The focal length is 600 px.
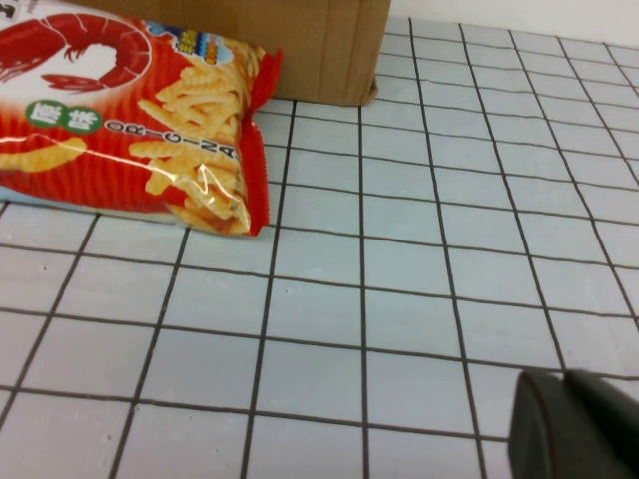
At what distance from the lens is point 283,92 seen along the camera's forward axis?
437 millimetres

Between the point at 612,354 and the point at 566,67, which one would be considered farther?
the point at 566,67

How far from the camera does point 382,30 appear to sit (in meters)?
0.406

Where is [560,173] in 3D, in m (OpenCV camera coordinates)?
(0.166, -0.055, 0.417)

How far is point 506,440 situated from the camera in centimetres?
26.4

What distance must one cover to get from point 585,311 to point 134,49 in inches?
11.06

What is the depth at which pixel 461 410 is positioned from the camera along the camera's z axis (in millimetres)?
271

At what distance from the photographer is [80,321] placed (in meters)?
0.280

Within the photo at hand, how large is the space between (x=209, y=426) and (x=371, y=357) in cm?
8.1

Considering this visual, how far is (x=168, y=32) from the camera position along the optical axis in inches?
13.93

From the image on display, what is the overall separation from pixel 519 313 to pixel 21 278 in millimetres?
249

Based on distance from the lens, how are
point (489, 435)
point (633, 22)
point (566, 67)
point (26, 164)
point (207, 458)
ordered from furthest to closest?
point (633, 22), point (566, 67), point (26, 164), point (489, 435), point (207, 458)

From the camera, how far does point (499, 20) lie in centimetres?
58.5

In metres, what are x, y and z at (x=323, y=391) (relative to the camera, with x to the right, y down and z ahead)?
(0.003, 0.062, 0.270)

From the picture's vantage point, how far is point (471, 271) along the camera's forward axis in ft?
1.100

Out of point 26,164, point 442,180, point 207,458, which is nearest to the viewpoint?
point 207,458

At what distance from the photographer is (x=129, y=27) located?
342 mm

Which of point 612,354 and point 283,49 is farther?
point 283,49

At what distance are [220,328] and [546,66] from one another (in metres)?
0.405

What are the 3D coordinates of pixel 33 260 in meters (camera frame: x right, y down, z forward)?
(-0.140, 0.004, 0.302)

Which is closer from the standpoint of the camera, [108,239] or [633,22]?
[108,239]

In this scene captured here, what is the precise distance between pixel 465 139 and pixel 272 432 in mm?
271

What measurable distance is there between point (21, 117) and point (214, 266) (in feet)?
0.381
